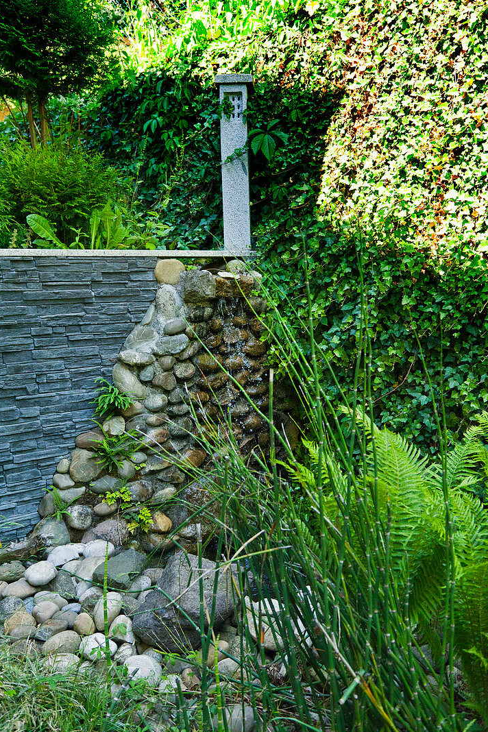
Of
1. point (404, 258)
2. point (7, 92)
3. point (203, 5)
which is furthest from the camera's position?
point (203, 5)

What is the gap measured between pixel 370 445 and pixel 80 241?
81.4 inches

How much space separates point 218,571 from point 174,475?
1921mm

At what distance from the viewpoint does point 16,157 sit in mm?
2766

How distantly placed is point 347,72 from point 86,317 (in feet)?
7.28

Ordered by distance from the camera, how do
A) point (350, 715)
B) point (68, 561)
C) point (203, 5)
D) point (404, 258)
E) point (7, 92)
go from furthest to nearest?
point (203, 5) → point (7, 92) → point (404, 258) → point (68, 561) → point (350, 715)

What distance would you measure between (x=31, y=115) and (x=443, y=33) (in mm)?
2631

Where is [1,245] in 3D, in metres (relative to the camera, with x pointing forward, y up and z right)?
(2.52, 0.63, -1.27)

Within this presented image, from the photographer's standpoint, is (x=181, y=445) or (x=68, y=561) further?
(x=181, y=445)

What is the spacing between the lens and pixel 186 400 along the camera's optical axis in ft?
9.51

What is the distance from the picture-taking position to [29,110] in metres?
3.26

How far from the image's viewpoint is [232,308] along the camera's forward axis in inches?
122

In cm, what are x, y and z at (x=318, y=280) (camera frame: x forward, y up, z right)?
(295, 52, 46)

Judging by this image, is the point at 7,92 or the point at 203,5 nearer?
the point at 7,92

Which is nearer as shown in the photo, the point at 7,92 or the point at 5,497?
the point at 5,497

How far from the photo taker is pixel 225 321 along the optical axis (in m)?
3.08

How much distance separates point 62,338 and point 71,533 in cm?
100

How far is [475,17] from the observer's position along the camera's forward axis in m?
2.43

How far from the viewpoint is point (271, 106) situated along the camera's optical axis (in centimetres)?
348

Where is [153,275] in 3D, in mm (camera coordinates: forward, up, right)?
(2877, 544, -544)

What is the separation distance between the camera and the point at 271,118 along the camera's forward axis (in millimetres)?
3495

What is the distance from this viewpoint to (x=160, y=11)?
494 cm

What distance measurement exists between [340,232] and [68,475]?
2105 mm
